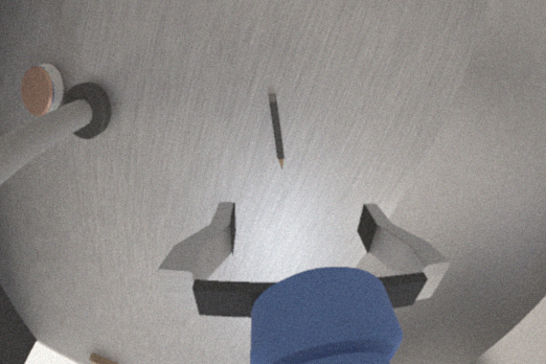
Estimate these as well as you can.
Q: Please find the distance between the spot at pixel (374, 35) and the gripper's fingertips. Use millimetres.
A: The fingertips are 283 mm from the spot at pixel (374, 35).
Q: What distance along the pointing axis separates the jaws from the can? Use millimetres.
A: Still 191 mm.
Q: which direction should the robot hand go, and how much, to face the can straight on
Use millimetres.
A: 362 mm left and 94 mm up, roughly.
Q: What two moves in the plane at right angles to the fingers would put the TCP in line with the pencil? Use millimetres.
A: 3 mm left and 1 mm up should do it.
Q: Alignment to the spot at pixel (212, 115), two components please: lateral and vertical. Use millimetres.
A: Just 90 mm left and 17 mm up.
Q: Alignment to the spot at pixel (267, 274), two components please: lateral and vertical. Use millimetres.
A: Correction is 11 mm left and 290 mm down.
